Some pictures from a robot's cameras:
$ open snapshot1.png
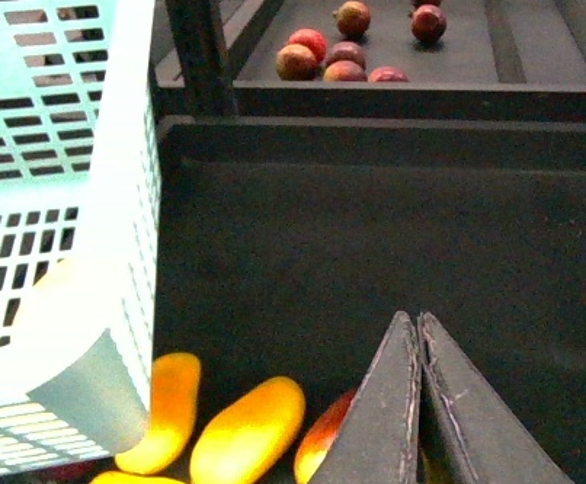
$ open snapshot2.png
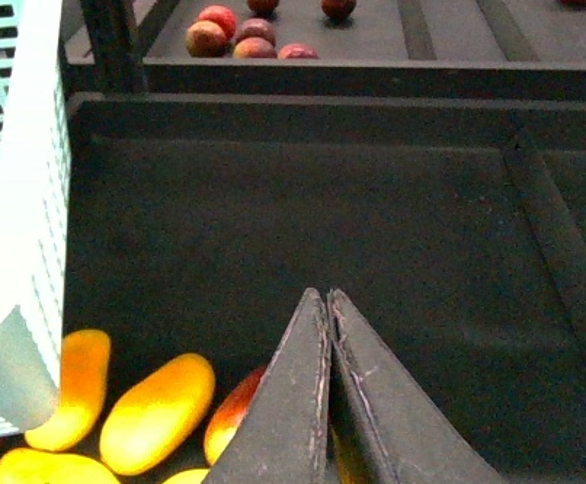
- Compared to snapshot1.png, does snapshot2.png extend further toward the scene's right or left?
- right
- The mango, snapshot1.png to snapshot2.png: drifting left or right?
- left
